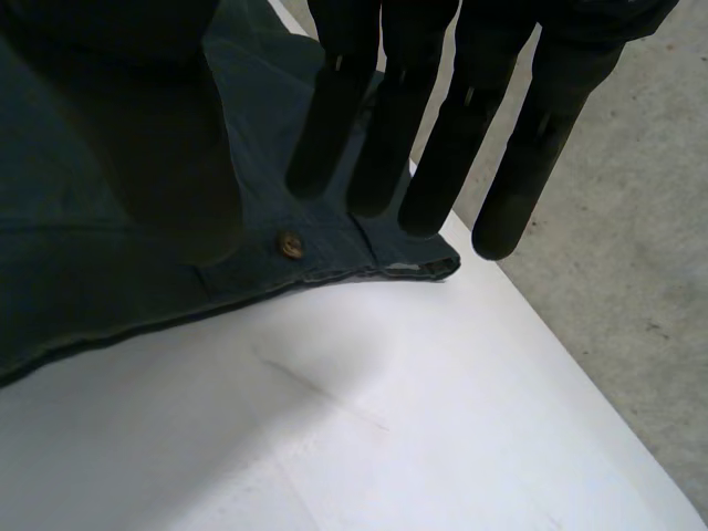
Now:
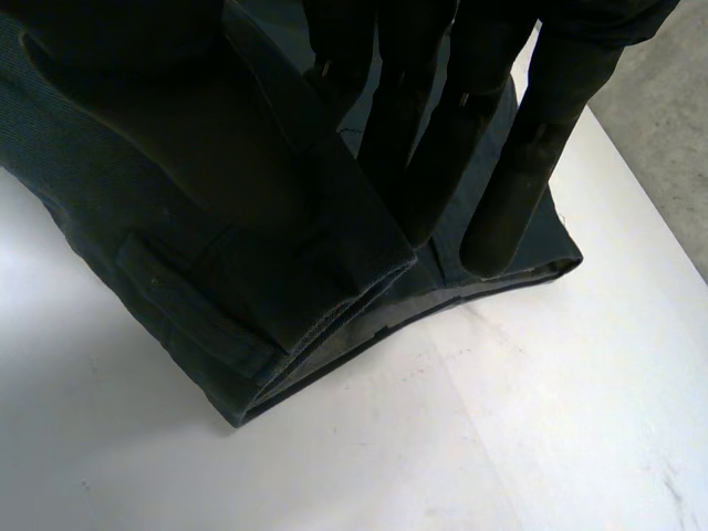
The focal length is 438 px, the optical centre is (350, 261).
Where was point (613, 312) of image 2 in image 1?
[471, 361]
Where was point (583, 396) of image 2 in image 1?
[457, 465]
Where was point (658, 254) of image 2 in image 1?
[500, 297]
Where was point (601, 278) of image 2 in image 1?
[454, 327]
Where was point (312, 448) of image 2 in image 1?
out of view
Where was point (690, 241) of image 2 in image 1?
[522, 282]
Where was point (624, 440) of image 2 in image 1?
[507, 506]
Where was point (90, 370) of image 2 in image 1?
out of view
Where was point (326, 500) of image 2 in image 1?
out of view
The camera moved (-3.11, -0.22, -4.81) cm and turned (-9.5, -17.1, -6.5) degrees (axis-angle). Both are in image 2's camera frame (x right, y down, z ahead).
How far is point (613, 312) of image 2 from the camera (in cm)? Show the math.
In image 1: (471, 361)
Lens distortion: small
Corrected for the turn = (471, 361) rotated by (9.5, 17.1, 6.5) degrees = (613, 317)
Parallax in y = 317 - 312 = 5 px, too small to triangulate
Estimated depth ≈ 37.2 cm
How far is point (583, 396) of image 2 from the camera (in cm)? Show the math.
In image 1: (457, 465)
Lens distortion: small
Corrected for the turn = (457, 465) rotated by (9.5, 17.1, 6.5) degrees = (576, 419)
Parallax in y = 419 - 396 = 23 px
Pixels from centre = 419 - 261 = 158 px
Depth = (focal length * move down - pixels from centre * move ahead) / parallax = (438 * (-0.22) - 158 * (-4.81)) / 23 = (-96.36 - (-759.98)) / 23 = 663.62 / 23 = 28.9 cm
